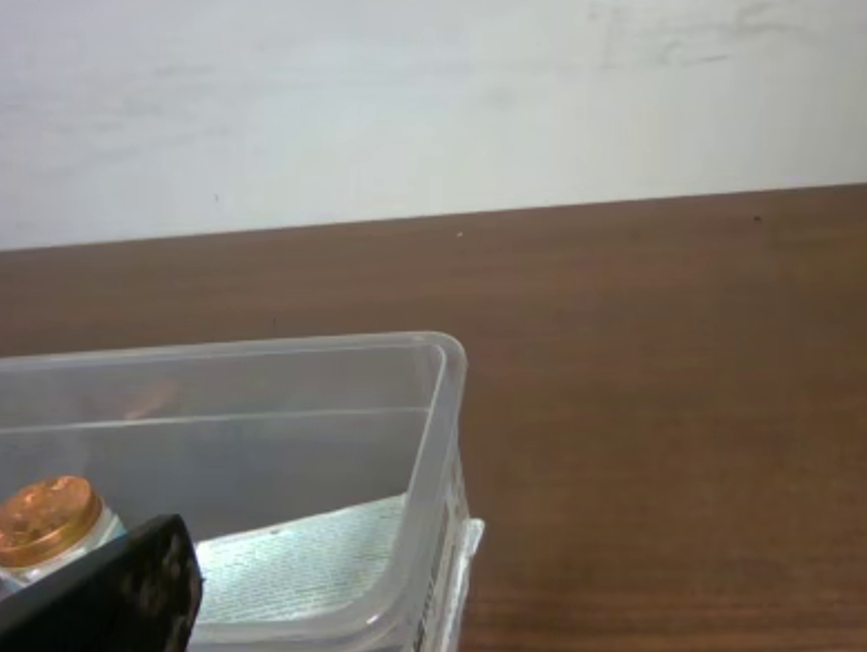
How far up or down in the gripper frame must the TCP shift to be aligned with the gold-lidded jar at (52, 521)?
12.5 cm down.
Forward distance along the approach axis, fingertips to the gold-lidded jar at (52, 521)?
14.0 cm.
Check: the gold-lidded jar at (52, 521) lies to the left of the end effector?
Yes.
